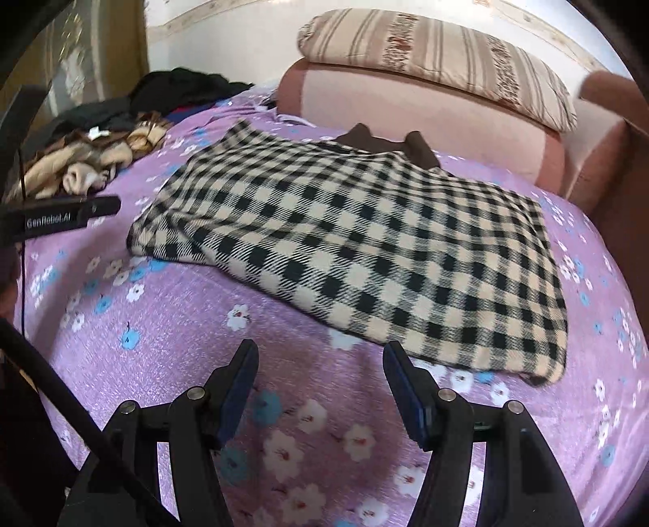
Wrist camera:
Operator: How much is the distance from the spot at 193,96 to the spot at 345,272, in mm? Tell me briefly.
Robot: Straight-line distance, the spot at 193,96 to the spot at 345,272: 817mm.
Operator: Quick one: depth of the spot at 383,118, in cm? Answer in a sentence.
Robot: Measured from the camera, the spot at 383,118 is 47.4cm away.
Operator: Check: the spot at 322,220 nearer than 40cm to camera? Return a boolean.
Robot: true
